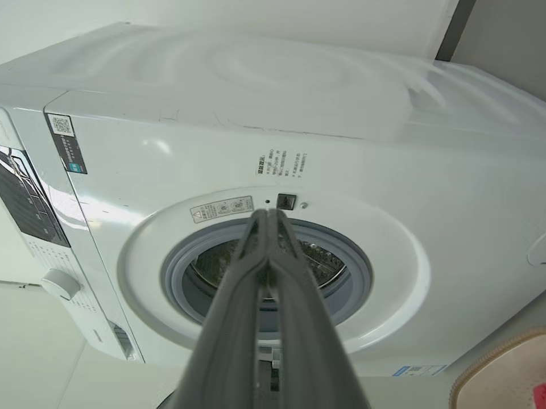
The camera's distance to the basket located at column 511, row 363 comes out to 40.8 centimetres.
The z-distance from the camera to the spot at column 326, row 16 is 69.8 centimetres.
The depth at the spot at column 311, row 76 is 43.0 centimetres.
